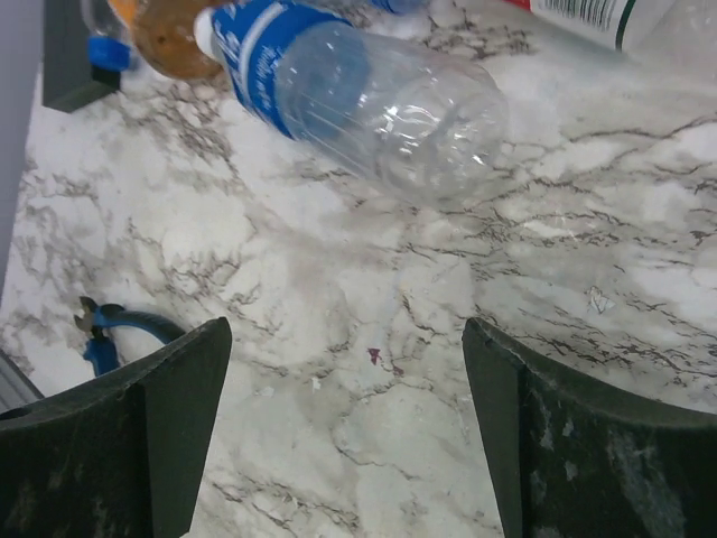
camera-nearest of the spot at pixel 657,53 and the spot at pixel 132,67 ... spot at pixel 657,53
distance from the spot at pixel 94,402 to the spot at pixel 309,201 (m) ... 0.202
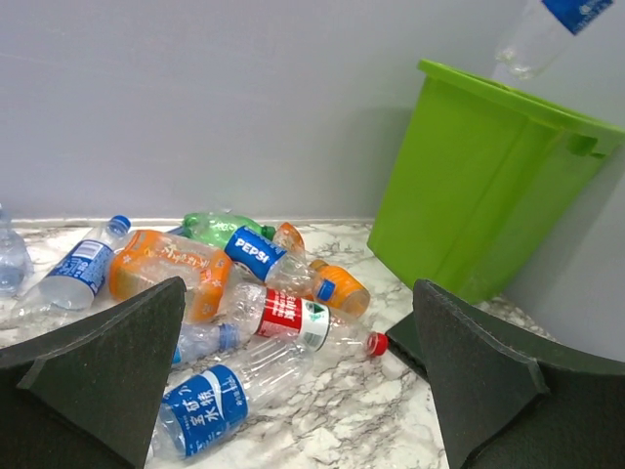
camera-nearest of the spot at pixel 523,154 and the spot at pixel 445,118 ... spot at pixel 523,154
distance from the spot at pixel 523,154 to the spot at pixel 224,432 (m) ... 0.522
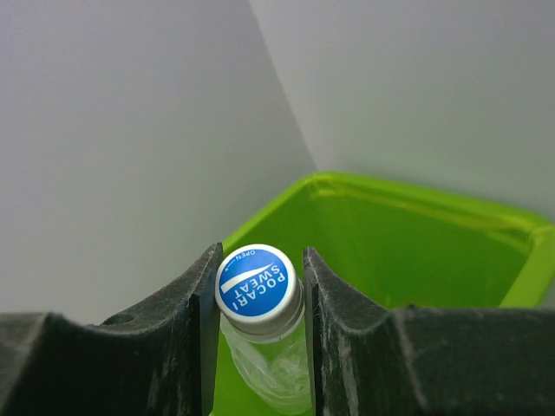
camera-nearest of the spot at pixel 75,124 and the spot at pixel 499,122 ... spot at pixel 499,122
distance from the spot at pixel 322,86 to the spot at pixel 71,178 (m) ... 0.303
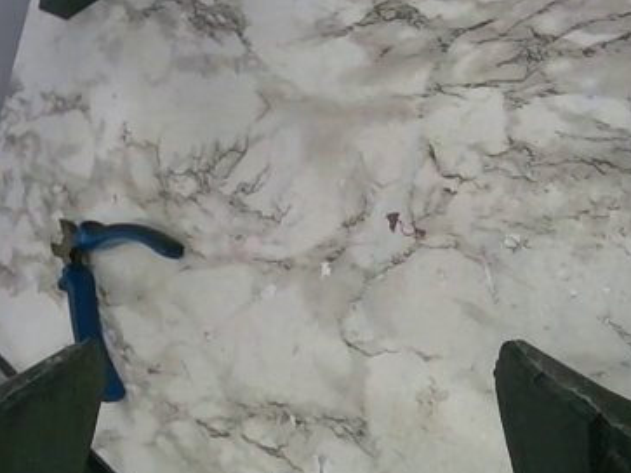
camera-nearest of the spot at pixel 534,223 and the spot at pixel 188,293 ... spot at pixel 534,223
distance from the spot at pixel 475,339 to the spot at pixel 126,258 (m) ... 0.279
